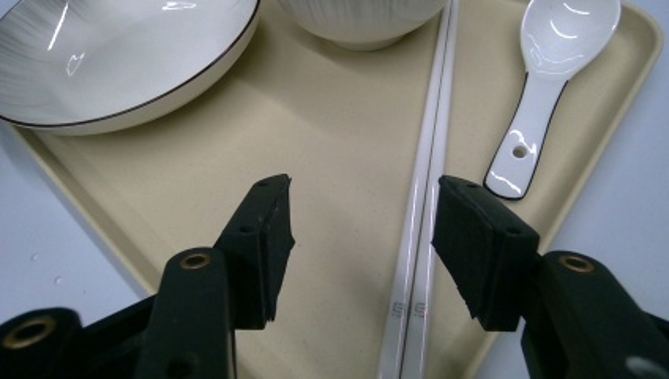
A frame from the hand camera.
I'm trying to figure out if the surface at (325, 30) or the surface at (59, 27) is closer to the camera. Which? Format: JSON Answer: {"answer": "surface at (325, 30)"}
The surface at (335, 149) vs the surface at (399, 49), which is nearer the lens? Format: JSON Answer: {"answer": "surface at (335, 149)"}
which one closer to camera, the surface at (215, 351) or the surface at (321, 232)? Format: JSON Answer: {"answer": "surface at (215, 351)"}
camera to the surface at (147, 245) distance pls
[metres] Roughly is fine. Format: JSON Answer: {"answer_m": 0.21}
